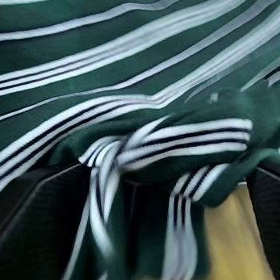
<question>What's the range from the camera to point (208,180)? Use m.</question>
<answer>0.09</answer>
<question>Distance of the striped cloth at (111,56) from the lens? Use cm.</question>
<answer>13</answer>
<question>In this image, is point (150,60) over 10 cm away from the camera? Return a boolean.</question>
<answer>True</answer>
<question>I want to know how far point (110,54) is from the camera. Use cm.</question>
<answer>13</answer>
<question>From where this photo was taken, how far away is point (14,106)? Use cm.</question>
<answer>11</answer>
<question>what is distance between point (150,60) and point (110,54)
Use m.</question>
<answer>0.02</answer>
